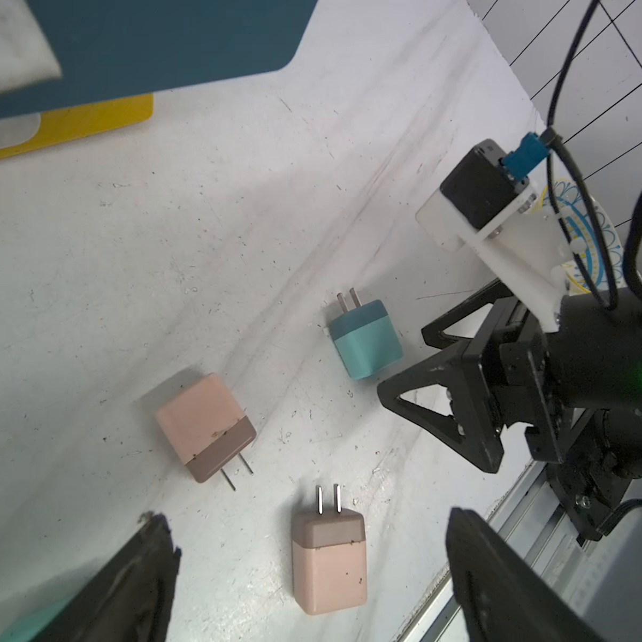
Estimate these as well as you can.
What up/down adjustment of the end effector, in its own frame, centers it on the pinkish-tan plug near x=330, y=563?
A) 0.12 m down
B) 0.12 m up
A
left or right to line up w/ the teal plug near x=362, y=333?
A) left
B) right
B
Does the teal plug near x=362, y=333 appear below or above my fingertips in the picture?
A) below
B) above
B
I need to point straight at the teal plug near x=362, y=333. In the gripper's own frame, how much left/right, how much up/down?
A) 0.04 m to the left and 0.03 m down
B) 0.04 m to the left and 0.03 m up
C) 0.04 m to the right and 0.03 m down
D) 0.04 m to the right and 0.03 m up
C
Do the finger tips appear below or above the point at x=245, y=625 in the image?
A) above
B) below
A
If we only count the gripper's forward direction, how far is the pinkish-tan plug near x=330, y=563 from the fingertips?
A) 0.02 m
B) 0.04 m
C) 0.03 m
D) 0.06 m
D
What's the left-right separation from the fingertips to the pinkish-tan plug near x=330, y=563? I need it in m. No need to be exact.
0.02 m to the right
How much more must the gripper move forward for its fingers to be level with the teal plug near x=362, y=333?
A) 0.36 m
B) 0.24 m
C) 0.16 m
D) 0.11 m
C
